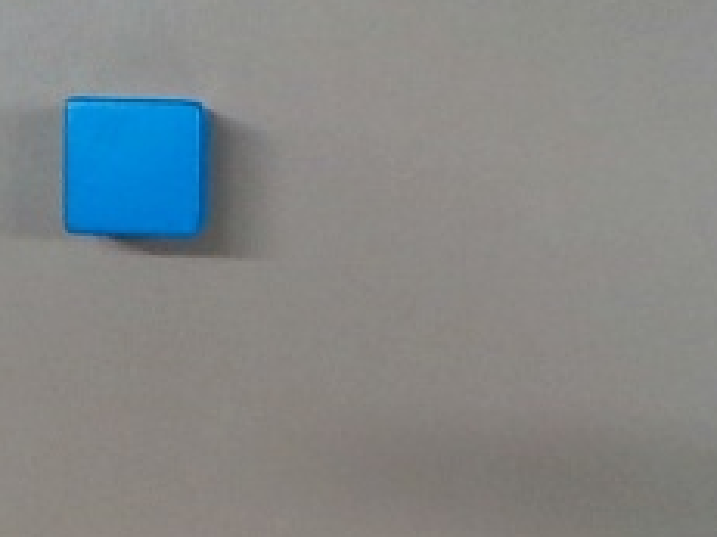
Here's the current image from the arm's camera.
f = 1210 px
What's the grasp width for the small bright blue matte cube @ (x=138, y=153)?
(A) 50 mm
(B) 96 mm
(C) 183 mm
A
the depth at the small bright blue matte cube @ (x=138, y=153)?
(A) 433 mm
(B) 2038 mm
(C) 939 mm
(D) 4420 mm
A
